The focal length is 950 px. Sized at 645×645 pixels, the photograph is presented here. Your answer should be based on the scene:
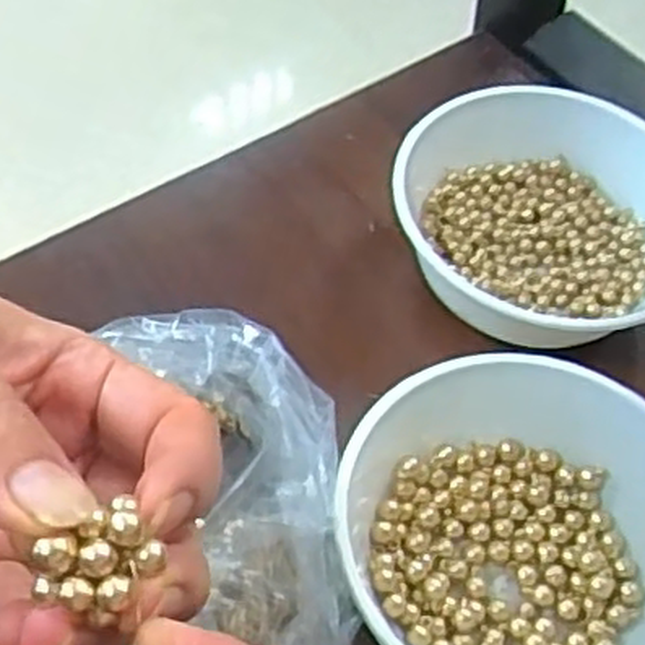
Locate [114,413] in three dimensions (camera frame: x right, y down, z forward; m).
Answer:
(-0.051, 0.022, 0.231)

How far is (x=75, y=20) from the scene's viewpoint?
124.4cm

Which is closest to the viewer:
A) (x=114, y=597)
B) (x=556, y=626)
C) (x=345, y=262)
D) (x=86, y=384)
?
(x=114, y=597)

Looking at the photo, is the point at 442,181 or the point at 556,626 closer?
the point at 556,626

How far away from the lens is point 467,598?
0.977 ft

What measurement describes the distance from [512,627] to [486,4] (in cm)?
30.9

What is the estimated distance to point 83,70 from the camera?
1.25 meters

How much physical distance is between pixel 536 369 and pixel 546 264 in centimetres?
8.5

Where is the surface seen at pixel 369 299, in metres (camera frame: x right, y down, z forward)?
(0.018, -0.009, 0.371)

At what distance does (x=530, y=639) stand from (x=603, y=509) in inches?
2.08

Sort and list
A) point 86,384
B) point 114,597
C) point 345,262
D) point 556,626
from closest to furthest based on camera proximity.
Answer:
point 114,597, point 86,384, point 556,626, point 345,262

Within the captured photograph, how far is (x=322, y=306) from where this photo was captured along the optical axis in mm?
369

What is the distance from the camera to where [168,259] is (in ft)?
1.23

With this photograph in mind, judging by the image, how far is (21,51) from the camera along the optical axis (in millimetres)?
1235

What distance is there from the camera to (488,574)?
0.31m

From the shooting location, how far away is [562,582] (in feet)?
1.00

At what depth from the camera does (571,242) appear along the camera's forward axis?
0.38m

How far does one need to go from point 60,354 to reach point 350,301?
0.15m

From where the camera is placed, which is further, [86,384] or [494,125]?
[494,125]

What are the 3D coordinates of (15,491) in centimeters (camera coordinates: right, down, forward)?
(-6.1, 3.4, 18.5)

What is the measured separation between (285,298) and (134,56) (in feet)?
3.22

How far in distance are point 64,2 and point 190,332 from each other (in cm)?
105.1

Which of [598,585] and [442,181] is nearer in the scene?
[598,585]
